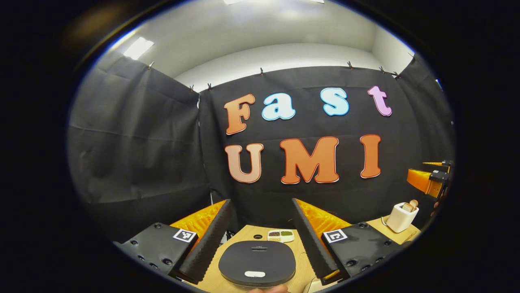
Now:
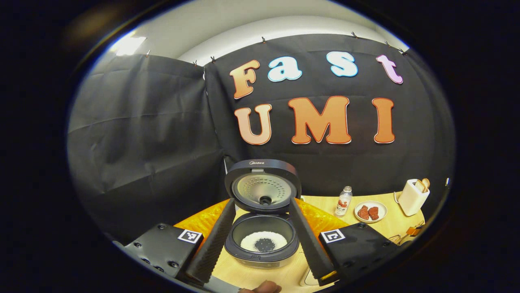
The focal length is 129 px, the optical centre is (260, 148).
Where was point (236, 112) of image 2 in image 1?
[227, 148]
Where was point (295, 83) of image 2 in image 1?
[288, 123]
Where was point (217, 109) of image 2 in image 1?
[208, 143]
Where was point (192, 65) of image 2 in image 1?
[188, 89]
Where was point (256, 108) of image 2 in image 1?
[248, 147]
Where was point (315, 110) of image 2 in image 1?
[306, 151]
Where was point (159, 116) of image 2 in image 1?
[149, 141]
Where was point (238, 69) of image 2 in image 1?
[233, 102]
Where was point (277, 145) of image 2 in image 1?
[266, 185]
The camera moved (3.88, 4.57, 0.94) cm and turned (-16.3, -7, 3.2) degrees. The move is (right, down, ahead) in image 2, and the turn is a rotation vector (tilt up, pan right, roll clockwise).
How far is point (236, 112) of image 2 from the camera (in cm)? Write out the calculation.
In image 1: (227, 148)
Lens distortion: too large to triangulate
Depth by eye ~ 101.3 cm
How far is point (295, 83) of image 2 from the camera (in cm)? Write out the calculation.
In image 1: (288, 123)
Lens distortion: too large to triangulate
Depth by eye ~ 70.6 cm
